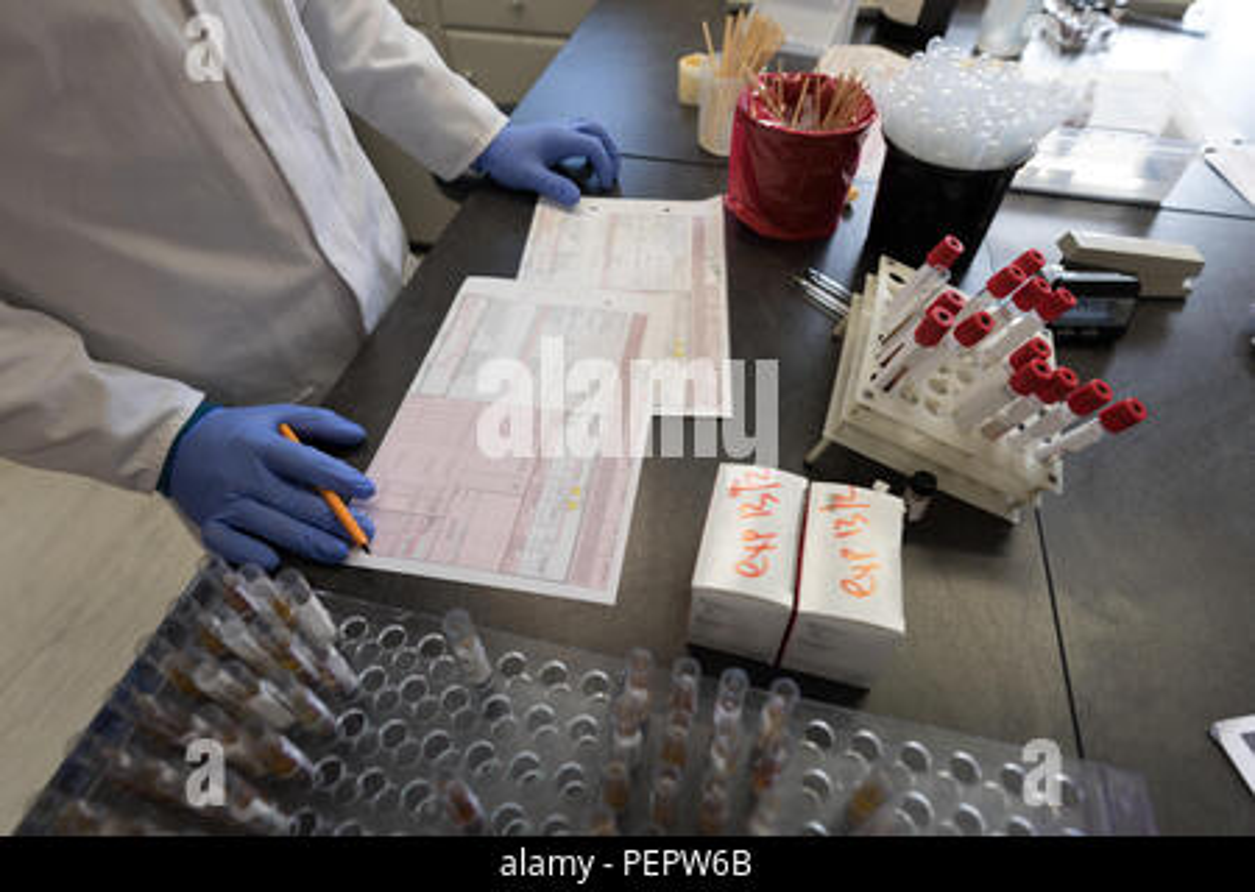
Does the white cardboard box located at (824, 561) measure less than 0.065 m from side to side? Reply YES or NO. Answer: NO
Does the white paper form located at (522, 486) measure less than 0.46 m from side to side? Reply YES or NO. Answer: YES
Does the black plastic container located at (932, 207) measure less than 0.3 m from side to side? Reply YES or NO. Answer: YES
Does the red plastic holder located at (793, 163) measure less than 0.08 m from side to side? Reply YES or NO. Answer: NO
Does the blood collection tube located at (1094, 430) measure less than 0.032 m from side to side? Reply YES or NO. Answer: YES
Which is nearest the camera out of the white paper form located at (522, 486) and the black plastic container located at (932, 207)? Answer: the white paper form
